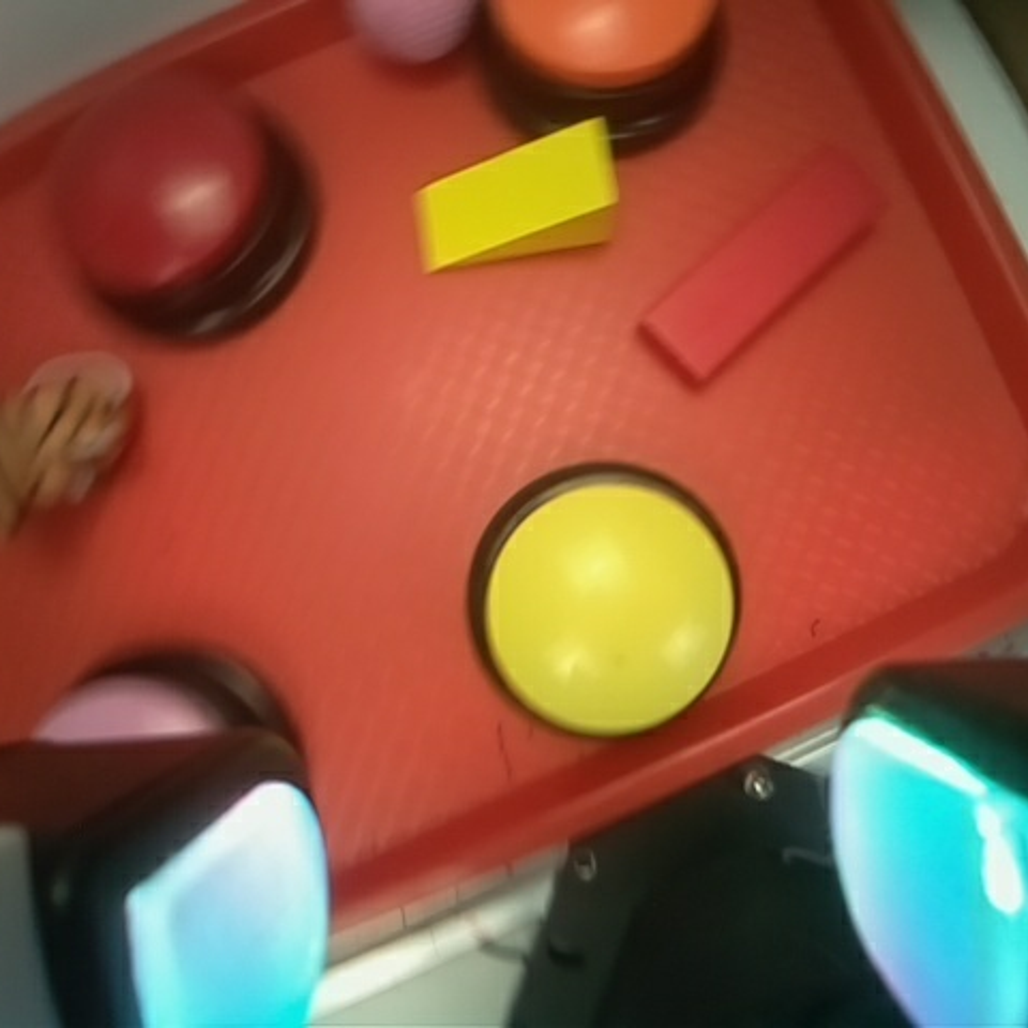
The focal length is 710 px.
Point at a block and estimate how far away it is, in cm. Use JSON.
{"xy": [759, 266], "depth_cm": 23.8}
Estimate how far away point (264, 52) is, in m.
0.24
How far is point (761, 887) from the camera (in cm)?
21.1
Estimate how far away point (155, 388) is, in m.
0.24
